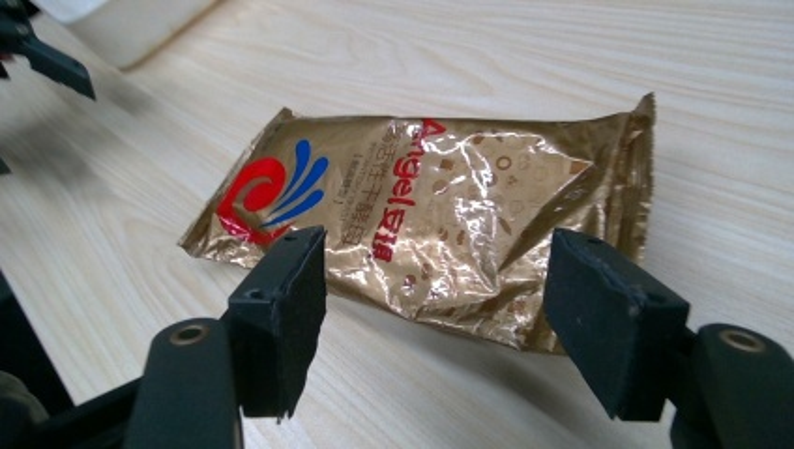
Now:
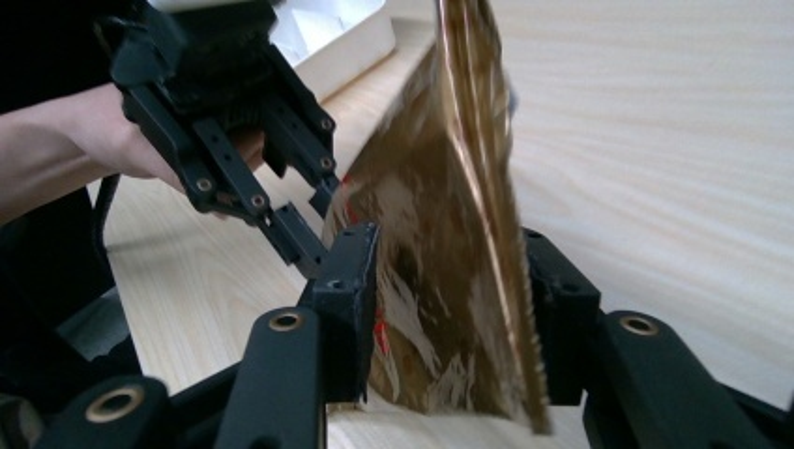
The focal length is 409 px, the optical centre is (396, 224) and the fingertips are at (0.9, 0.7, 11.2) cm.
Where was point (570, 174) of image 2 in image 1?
[490, 55]
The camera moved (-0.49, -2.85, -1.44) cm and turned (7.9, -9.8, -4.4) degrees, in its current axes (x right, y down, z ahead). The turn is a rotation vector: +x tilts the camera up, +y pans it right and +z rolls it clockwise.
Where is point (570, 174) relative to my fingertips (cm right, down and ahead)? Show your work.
Same point in image 1: (490, 55)
Lens distortion: small
With the camera's turn undone = (490, 55) rotated by (-7.9, 9.8, 4.4) degrees = (572, 121)
Disparity in y = 121 - 174 = -53 px
Pixels from centre = 121 - 224 = -103 px
Depth = (focal length * move down - pixels from centre * move ahead) / disparity = (409 * (-2.85) - (-103) * (-1.44)) / (-53) = (-1165.65 - 148.32) / (-53) = -1313.97 / (-53) = 24.8 cm
Right of the camera = (x - centre x) * depth / focal length = (570 - 396) * 24.8 / 409 = 10.6 cm
Down from the camera = (y - centre y) * depth / focal length = (174 - 224) * 24.8 / 409 = -3.0 cm
From the fingertips = (right, down, depth) - fingertips = (10.6, -3.0, 24.8) - (0.9, 0.7, 11.2) = (9.7, -3.7, 13.6) cm
Between the fingers? no
